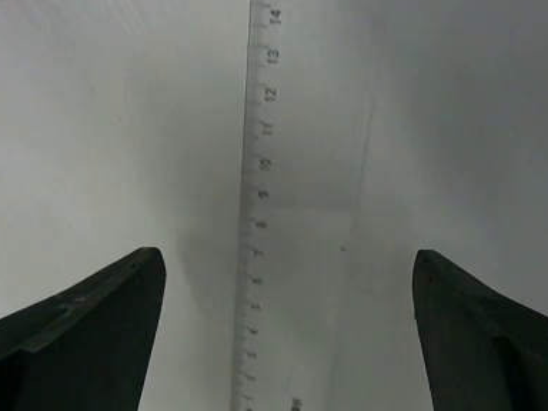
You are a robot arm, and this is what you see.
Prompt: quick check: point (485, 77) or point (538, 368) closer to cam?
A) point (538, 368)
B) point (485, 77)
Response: A

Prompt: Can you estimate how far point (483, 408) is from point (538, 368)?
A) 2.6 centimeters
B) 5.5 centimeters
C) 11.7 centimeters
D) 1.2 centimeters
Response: A

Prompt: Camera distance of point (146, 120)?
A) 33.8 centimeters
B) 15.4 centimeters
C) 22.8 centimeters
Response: B

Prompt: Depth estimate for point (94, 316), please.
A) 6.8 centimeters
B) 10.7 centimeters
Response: B

